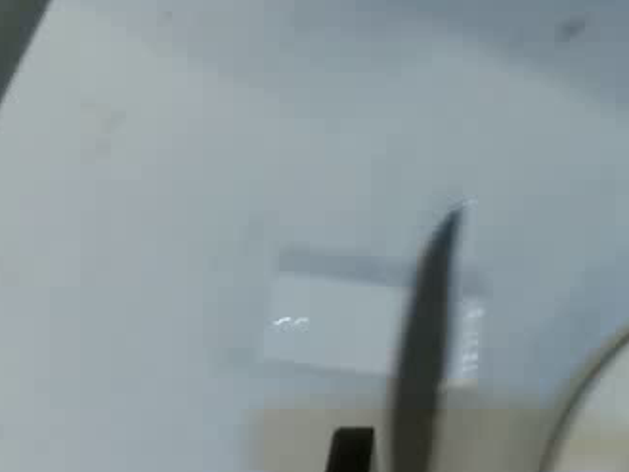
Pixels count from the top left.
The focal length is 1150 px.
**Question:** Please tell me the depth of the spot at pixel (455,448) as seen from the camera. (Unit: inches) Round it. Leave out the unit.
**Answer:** 15

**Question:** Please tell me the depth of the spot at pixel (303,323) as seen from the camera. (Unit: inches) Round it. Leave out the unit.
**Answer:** 16

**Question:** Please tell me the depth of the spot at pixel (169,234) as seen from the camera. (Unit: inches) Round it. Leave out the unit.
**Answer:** 16

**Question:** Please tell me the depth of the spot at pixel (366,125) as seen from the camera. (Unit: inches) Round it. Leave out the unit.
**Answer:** 16

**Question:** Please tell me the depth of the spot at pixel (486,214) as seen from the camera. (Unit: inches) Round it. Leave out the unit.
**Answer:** 15

